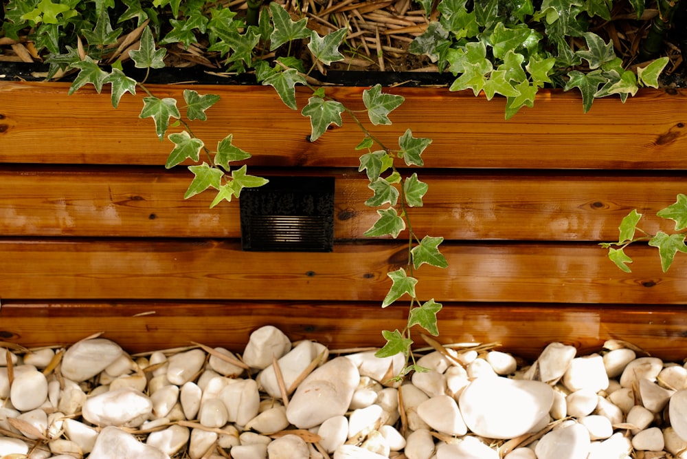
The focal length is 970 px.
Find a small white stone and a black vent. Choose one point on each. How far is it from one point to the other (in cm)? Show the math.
Small white stone: at (88, 358), depth ≈ 127.2 cm
Black vent: at (288, 215), depth ≈ 117.6 cm
Gap across the image ≈ 32.8 cm
Depth gap = 127.2 − 117.6 = 9.6 cm
Straight-line distance = √(gap across the image² + depth gap²) = √(32.8² + 9.6²) = 34.2 cm
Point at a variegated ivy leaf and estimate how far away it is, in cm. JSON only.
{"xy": [322, 115], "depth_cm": 105.8}
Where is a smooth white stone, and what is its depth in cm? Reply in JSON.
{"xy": [504, 406], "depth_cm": 121.3}
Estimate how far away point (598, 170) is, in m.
1.181
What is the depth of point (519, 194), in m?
1.184
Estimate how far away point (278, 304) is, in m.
1.277
